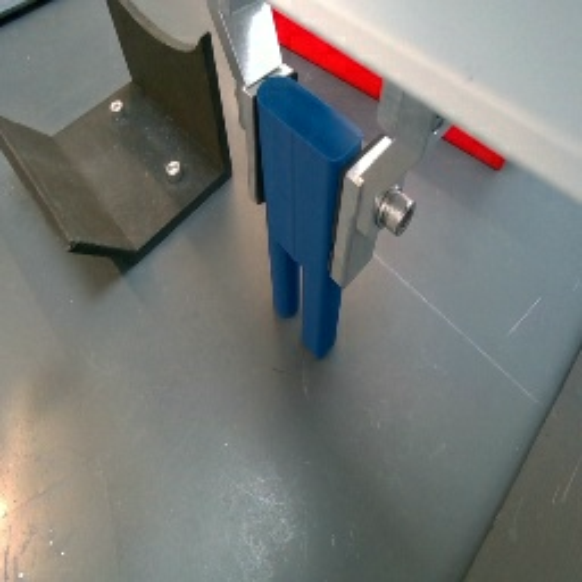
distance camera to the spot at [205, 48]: 0.188 m
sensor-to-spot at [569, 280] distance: 0.202 m
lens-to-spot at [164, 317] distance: 0.203 m
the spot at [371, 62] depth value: 0.078 m
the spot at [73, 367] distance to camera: 0.192 m
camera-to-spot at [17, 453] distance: 0.174 m
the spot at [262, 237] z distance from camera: 0.224 m
